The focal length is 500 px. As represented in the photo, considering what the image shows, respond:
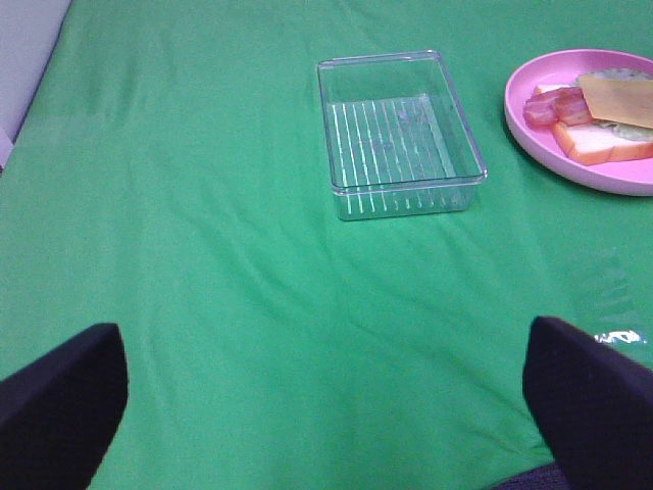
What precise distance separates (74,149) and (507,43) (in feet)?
1.72

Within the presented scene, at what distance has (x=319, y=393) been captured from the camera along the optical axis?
0.36m

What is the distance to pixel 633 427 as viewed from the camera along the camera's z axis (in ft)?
0.28

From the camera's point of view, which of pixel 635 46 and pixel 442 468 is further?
pixel 635 46

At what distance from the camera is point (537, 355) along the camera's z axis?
11.6 cm

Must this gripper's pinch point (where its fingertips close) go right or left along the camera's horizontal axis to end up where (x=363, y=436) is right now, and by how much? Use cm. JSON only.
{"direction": "right", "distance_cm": 2.7}

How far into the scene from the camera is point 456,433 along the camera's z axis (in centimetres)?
34.3

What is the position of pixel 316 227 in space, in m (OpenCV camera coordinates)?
(-0.007, 0.004, 0.459)

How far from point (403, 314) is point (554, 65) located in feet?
1.18

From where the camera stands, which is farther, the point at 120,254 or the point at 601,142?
the point at 601,142

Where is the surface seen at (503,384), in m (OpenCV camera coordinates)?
(0.128, 0.116, 0.363)

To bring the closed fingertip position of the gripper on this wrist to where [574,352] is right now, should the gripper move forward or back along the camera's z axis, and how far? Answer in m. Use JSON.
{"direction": "back", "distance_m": 0.020}

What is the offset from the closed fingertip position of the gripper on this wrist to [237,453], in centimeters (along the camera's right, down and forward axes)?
(-5.8, 12.3, 21.9)

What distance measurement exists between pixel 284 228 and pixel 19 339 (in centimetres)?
22.7

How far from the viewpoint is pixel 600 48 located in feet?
2.04

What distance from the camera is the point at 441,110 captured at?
1.746 feet

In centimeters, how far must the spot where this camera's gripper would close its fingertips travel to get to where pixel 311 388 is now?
26.0

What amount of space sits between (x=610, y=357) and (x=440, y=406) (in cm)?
28.0

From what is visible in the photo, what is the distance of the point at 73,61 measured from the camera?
63.7 cm

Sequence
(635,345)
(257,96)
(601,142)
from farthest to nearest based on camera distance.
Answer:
(257,96) → (601,142) → (635,345)

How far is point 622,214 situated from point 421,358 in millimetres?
238

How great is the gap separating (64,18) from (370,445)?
68.5cm

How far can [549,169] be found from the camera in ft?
1.63

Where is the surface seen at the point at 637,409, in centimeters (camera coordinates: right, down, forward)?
(5.1, 3.1, 8.3)

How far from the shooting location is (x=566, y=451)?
0.10 meters

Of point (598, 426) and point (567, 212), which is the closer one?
point (598, 426)

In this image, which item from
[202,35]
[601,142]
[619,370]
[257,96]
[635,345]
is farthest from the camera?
[202,35]
